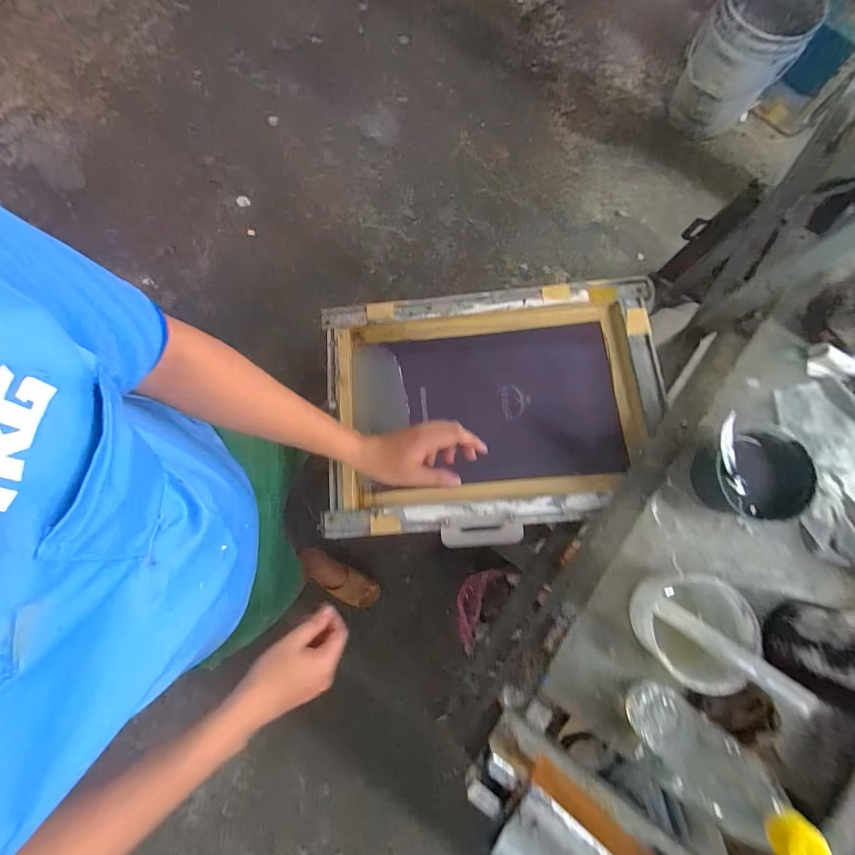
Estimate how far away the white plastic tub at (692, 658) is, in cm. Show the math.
Opposite edges: (632, 631), (760, 631)
True size ≈ 14.7 cm
Size in pixels = 760 − 632 = 128 px
Focal length ≈ 420 px
Depth = focal length × true size / size in pixels = 420 × 14.7 / 128 = 48.2 cm
